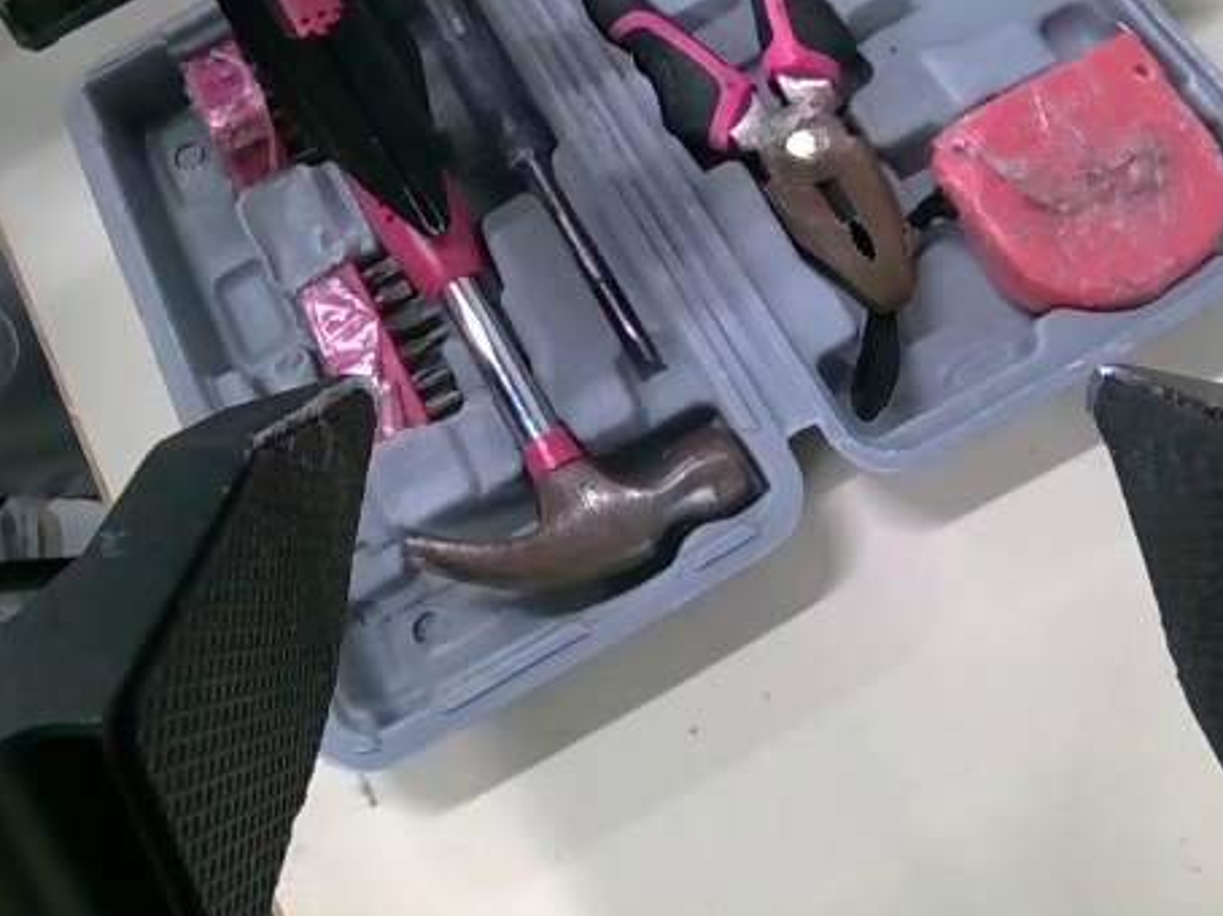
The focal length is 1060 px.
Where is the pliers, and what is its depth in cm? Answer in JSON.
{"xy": [822, 173], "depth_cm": 25.0}
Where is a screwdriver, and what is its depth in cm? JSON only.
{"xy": [488, 84], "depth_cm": 27.5}
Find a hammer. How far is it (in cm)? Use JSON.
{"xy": [602, 529], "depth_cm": 23.0}
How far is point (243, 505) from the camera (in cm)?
7.2
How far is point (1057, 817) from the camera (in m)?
0.218
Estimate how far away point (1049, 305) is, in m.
0.235
